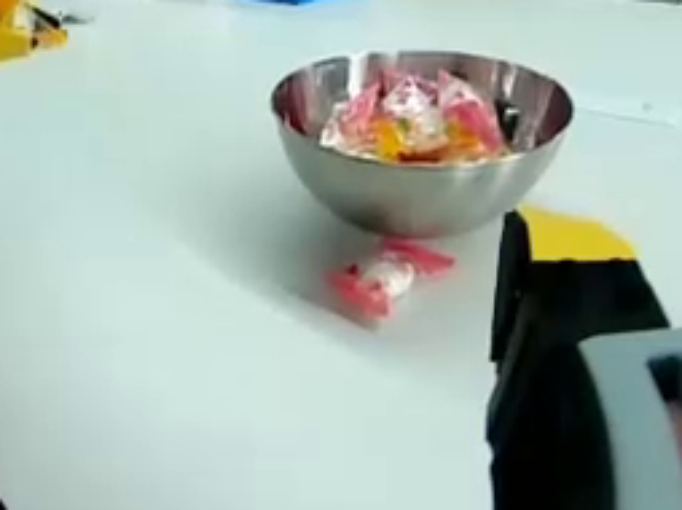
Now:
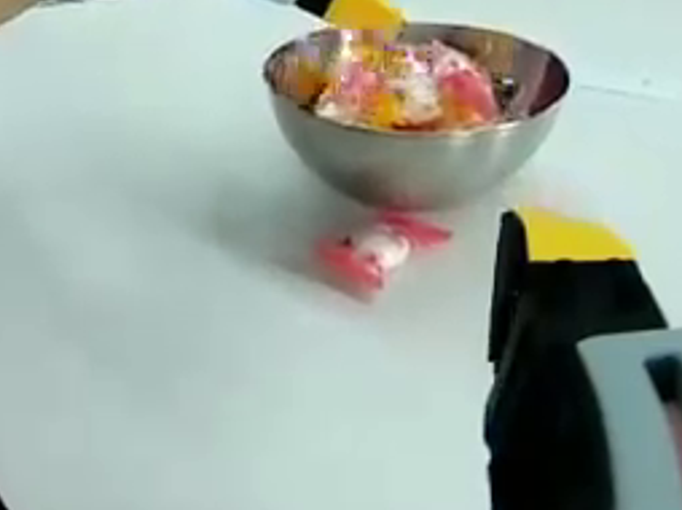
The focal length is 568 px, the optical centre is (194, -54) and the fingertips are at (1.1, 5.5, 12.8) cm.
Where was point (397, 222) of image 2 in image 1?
[401, 249]
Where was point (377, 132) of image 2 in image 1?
[382, 163]
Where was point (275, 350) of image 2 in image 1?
[280, 371]
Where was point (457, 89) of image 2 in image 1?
[462, 120]
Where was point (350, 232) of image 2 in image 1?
[355, 259]
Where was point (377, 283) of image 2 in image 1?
[382, 310]
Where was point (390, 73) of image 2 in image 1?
[394, 102]
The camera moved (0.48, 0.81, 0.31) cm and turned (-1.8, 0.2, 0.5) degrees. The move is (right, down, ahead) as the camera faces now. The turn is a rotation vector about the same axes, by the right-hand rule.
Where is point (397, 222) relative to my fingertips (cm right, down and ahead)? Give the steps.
Same point in image 1: (401, 249)
Lens distortion: too large to triangulate
Depth ~ 29.1 cm
Right of the camera ~ 12.0 cm
Down from the camera ~ 16.3 cm
From the fingertips = (right, down, depth) - fingertips = (12.0, 16.3, 29.1) - (1.1, 5.5, 12.8) = (10.9, 10.8, 16.3) cm
Between the fingers? no
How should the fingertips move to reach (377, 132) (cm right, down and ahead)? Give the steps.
Same point in image 1: (382, 163)
Lens distortion: too large to triangulate
Depth ~ 25.4 cm
Right of the camera ~ 8.8 cm
Down from the camera ~ 9.1 cm
From the fingertips = (right, down, depth) - fingertips = (8.8, 9.1, 25.4) - (1.1, 5.5, 12.8) = (7.7, 3.6, 12.6) cm
Between the fingers? no
